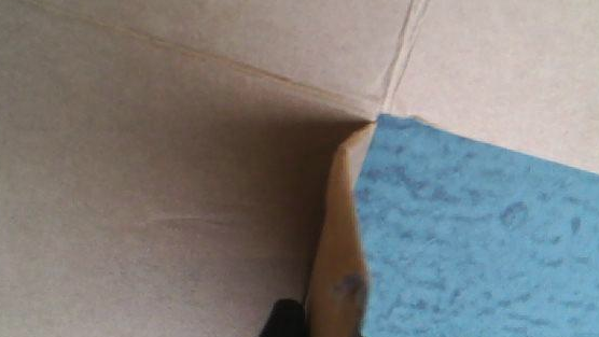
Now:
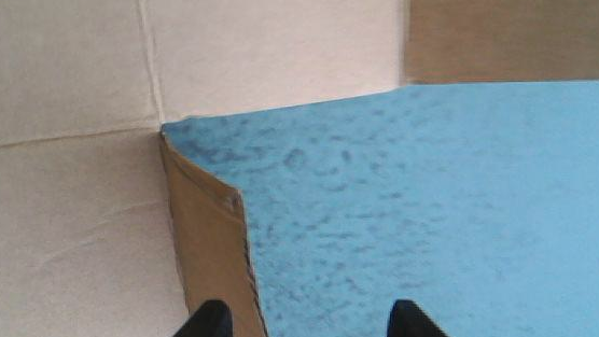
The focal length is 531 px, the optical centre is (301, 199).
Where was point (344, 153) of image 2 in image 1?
[574, 221]
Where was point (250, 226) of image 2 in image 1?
[433, 286]
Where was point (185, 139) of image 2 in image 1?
[393, 162]
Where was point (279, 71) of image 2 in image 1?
[537, 101]
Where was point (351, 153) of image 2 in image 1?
[582, 223]
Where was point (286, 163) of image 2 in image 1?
[502, 217]
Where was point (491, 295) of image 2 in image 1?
out of view
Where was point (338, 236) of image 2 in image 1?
[531, 321]
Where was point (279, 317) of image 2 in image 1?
out of view
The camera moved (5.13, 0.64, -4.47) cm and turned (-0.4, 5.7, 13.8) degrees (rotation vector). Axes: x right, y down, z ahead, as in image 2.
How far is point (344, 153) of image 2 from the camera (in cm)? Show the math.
Match in image 1: (574, 221)
Lens distortion: small
Without the rotation = (574, 221) rotated by (0.4, -5.7, -13.8) degrees = (508, 160)
Parallax in x = 508 − 344 = 164 px
Pixels from centre = 508 − 301 = 207 px
Depth = (focal length × move right − pixels from centre × move ahead) ÷ parallax = (531 × 5.13 − 207 × (-4.47)) ÷ 164 = (2724.03 − (-925.29)) ÷ 164 = 3649.32 ÷ 164 = 22.3 cm
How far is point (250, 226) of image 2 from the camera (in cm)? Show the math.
Match in image 1: (433, 286)
Lens distortion: small
Without the rotation = (433, 286) rotated by (0.4, -5.7, -13.8) degrees = (394, 253)
Parallax in x = 394 − 250 = 144 px
Pixels from centre = 394 − 301 = 93 px
Depth = (focal length × move right − pixels from centre × move ahead) ÷ parallax = (531 × 5.13 − 93 × (-4.47)) ÷ 144 = (2724.03 − (-415.71)) ÷ 144 = 3139.74 ÷ 144 = 21.8 cm
